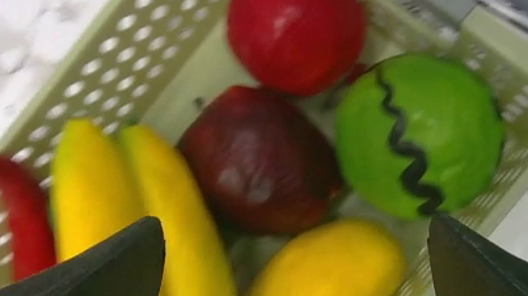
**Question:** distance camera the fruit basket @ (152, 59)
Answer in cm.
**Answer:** 30.4 centimetres

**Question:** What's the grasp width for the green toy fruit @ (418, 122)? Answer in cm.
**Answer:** 7.7 centimetres

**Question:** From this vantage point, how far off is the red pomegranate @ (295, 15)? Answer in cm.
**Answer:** 24.4 centimetres

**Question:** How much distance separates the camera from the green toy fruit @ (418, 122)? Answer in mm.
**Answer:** 220 millimetres

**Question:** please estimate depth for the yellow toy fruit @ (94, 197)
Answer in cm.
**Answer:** 20.7 centimetres

